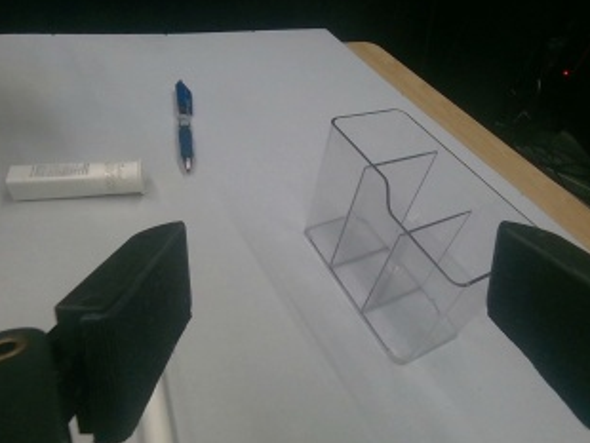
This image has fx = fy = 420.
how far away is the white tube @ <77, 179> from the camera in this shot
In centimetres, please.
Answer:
29.7 cm
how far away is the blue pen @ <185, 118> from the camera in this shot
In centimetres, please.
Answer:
39.2 cm
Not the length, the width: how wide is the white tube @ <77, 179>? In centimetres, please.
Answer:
2.4 cm
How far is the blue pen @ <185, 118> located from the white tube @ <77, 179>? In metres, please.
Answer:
0.127 m
